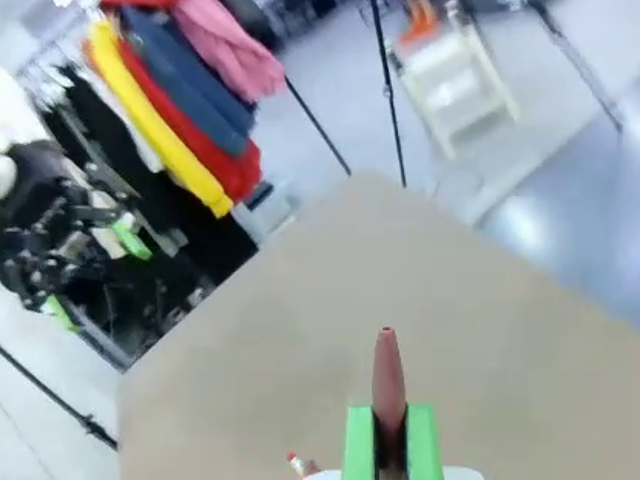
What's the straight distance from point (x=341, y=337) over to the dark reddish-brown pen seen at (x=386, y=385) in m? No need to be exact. 0.5 m
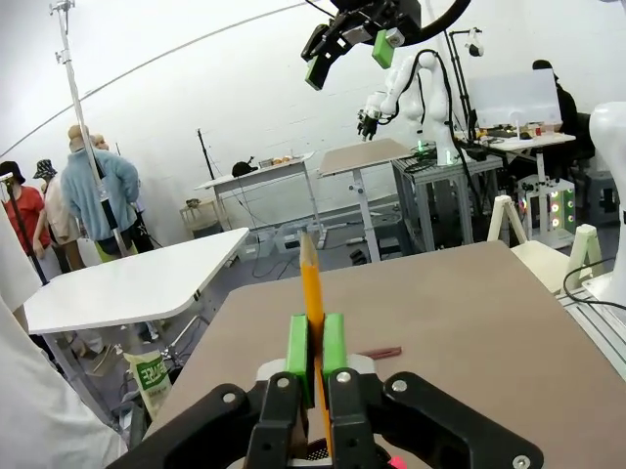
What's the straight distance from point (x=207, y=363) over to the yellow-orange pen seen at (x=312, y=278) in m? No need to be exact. 0.5 m
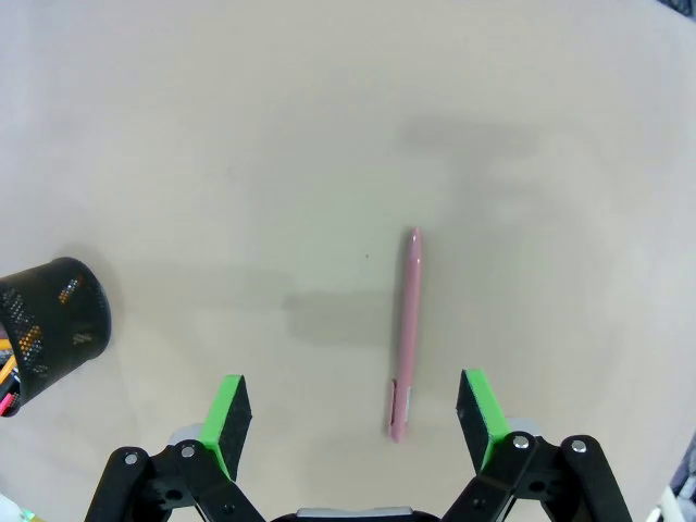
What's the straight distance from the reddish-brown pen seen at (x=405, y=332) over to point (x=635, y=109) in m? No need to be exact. 0.2 m
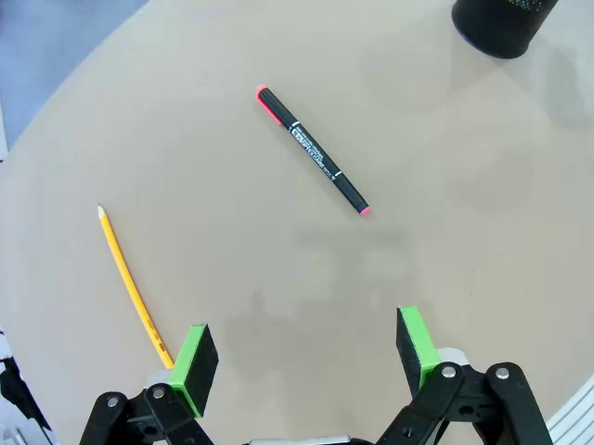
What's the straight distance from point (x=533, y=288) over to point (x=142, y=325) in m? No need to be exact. 0.3 m
